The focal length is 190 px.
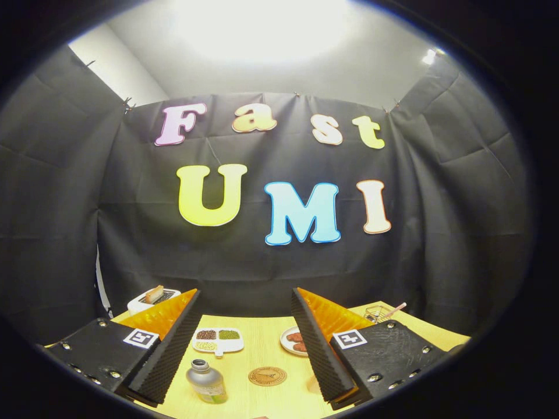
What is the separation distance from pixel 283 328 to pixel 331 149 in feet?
2.936

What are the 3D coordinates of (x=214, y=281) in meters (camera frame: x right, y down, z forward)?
(-0.252, 0.331, 0.682)

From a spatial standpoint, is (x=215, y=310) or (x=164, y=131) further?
(x=164, y=131)

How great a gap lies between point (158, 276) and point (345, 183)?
37.62 inches

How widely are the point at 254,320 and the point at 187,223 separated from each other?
1.692 ft

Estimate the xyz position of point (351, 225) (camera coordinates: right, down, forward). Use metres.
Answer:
(0.327, 0.078, 0.814)

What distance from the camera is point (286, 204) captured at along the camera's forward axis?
78.0 centimetres

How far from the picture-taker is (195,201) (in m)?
0.726

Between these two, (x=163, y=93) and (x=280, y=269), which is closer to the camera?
(x=280, y=269)

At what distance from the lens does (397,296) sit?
80.4 centimetres

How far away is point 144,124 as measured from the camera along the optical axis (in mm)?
748

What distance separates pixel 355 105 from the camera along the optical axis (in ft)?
3.187

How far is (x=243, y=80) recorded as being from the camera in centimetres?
127.6

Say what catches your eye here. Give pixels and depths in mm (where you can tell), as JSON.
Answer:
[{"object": "round brown cork coaster", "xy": [267, 376]}, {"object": "pale wooden bench", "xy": [262, 401]}, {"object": "green label", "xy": [207, 381]}, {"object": "white toaster", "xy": [137, 304], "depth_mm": 353}]

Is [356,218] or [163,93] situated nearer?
[356,218]

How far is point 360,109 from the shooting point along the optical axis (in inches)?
38.24

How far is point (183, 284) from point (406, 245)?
43.83 inches

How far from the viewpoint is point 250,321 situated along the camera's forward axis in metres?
0.585
